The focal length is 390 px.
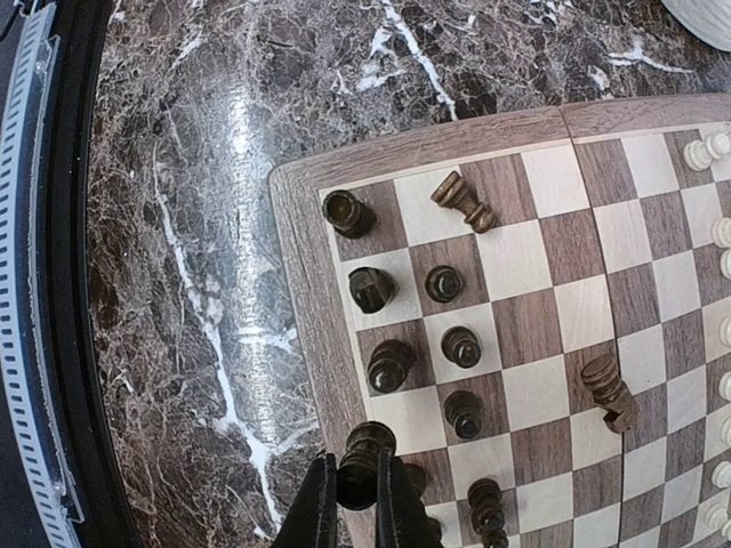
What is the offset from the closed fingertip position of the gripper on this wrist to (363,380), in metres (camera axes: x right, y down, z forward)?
(0.004, -0.005, 0.074)

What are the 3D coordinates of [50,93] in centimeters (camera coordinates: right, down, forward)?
(-24.4, -14.6, 22.4)

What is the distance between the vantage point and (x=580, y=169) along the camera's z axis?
0.510ft

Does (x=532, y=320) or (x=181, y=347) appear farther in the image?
(x=181, y=347)

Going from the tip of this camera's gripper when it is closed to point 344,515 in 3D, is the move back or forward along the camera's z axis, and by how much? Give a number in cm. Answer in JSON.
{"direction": "back", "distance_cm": 2.7}

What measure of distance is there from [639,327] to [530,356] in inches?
2.31

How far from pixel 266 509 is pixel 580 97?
0.299 meters

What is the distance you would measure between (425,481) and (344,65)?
21.8cm

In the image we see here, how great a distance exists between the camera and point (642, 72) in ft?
0.567

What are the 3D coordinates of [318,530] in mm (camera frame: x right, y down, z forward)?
(-7, 47, 61)

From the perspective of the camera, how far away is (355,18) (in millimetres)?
196

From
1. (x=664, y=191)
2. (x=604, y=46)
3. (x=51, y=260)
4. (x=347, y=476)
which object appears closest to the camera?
(x=347, y=476)

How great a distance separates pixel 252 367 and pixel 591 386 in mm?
166

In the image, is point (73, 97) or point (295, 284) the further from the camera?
point (73, 97)

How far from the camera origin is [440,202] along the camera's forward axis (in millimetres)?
154

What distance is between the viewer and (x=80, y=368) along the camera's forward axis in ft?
0.709

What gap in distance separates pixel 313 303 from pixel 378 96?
0.114 metres

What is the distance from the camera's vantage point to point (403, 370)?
0.135 meters

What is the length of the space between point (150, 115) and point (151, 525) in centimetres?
27.7

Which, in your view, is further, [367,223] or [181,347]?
[181,347]

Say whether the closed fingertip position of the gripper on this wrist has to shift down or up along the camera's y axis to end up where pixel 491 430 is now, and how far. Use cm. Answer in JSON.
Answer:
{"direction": "down", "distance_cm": 1.9}

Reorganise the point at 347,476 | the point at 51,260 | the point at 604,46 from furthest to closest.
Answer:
1. the point at 51,260
2. the point at 604,46
3. the point at 347,476

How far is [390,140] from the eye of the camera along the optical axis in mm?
167

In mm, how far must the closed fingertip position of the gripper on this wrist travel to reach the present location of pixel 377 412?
75

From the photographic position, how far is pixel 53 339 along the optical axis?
0.219m

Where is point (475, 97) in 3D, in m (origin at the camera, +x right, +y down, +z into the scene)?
(0.064, -0.094, 0.187)

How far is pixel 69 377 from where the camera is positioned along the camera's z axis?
21.8 centimetres
